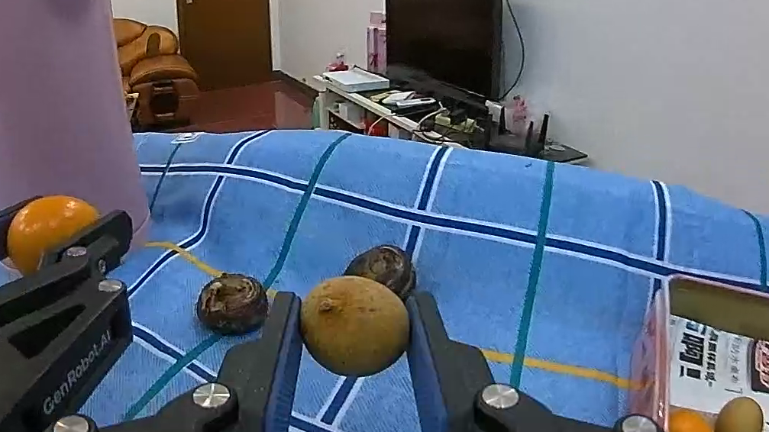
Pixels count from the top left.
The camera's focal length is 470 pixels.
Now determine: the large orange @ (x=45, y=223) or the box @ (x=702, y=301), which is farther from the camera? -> The box
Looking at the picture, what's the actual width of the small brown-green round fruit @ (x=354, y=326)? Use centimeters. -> 2.5 centimeters
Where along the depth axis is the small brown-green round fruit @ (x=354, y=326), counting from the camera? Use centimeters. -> 10.4 centimeters
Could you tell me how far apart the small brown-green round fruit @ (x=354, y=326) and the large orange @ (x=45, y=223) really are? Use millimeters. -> 125 millimeters
